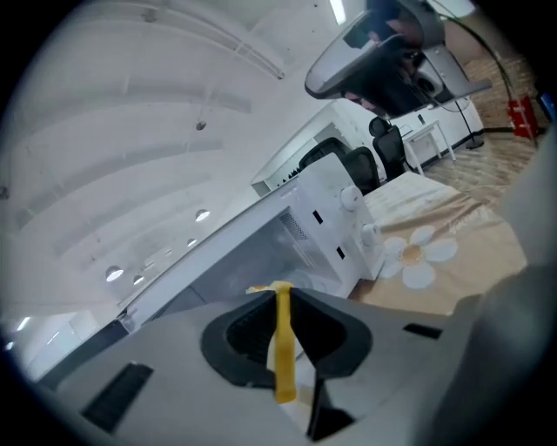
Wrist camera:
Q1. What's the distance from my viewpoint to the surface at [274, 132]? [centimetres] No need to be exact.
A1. ~297 centimetres

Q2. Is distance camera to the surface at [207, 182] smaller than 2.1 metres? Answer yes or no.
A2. No

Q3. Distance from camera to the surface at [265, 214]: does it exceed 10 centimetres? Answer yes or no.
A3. Yes

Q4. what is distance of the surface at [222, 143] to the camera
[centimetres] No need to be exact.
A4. ~354 centimetres

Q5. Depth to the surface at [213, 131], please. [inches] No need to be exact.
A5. ~113 inches

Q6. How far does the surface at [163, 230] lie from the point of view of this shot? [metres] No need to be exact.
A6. ~4.49 metres

